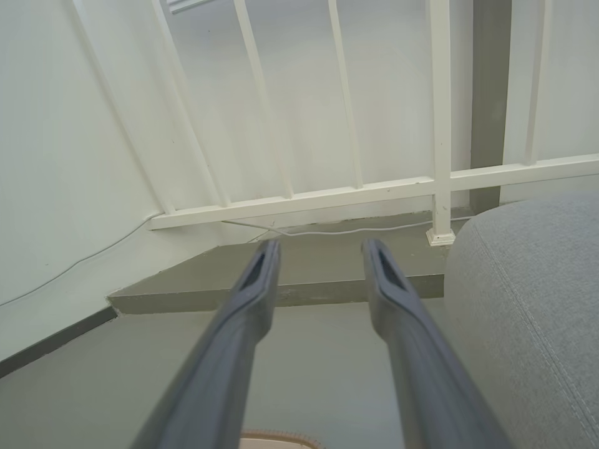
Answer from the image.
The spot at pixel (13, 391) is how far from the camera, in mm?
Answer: 775
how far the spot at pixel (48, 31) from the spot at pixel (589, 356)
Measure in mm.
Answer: 1110
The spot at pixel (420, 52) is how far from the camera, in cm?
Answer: 79.5
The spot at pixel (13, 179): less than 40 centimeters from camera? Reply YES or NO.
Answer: NO
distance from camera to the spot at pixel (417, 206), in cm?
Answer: 96.5
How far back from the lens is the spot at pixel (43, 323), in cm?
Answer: 86.4
